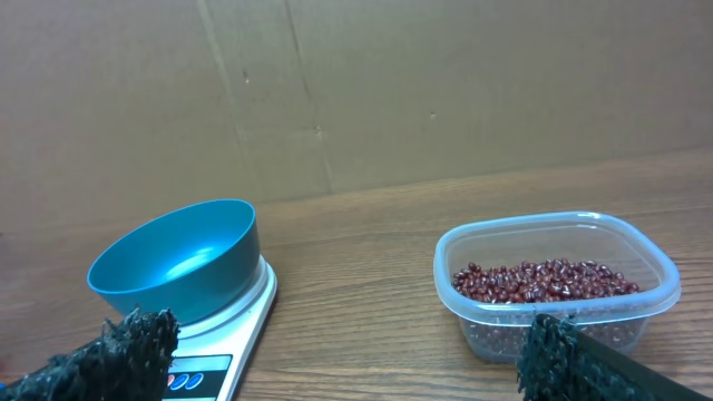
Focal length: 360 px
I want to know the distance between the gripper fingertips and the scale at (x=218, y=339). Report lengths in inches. 11.6 in
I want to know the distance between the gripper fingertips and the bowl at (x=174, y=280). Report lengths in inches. 10.2 in
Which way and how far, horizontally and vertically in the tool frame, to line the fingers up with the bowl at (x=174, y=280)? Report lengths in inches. 6.0 in left and 4.6 in down
